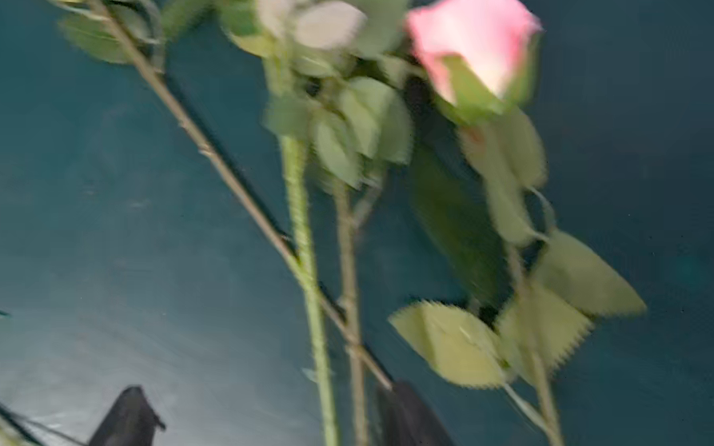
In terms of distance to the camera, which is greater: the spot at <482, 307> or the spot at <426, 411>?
the spot at <482, 307>
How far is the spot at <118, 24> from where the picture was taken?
approx. 27.0 cm
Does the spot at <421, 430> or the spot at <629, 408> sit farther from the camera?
the spot at <629, 408>
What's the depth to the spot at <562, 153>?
approx. 28.1 cm
